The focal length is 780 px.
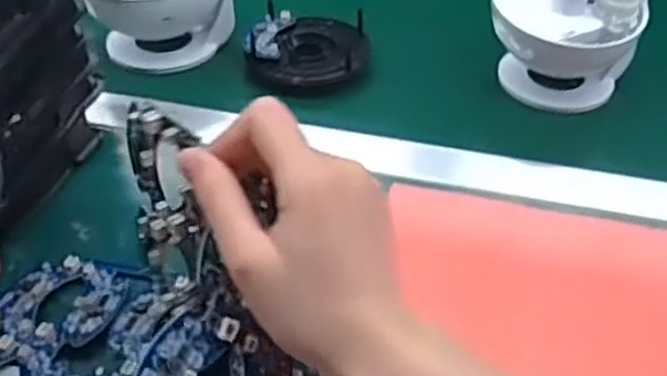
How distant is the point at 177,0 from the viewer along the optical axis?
2.001 ft

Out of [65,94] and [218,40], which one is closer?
[65,94]

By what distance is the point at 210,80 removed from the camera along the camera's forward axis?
690 millimetres

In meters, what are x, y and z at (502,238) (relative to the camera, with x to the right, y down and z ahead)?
(0.111, 0.033, 0.508)

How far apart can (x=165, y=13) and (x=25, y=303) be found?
256 millimetres

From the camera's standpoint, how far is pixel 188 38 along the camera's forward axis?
685 mm

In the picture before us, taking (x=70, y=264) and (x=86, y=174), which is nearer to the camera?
(x=70, y=264)

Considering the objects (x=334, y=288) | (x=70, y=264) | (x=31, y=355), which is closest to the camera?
(x=334, y=288)

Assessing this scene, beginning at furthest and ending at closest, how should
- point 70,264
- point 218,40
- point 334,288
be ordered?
point 218,40 → point 70,264 → point 334,288

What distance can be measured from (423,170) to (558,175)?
10.1cm

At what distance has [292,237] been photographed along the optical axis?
0.317m

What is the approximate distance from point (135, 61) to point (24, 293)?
0.872 ft

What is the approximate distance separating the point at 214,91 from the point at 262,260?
1.282 ft

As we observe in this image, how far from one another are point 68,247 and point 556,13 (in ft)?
1.291

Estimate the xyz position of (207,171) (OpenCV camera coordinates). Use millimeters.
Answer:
(-53, -7, 335)

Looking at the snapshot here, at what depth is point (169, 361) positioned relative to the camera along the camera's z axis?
0.328m

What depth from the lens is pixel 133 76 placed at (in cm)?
67.1

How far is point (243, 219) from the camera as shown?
32.6 centimetres

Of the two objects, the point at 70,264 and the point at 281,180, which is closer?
the point at 281,180

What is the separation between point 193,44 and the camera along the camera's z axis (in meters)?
0.680

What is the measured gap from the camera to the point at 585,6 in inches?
23.46

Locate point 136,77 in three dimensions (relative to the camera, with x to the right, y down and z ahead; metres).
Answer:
(-0.165, -0.093, 0.670)

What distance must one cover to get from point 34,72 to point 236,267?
0.857 ft
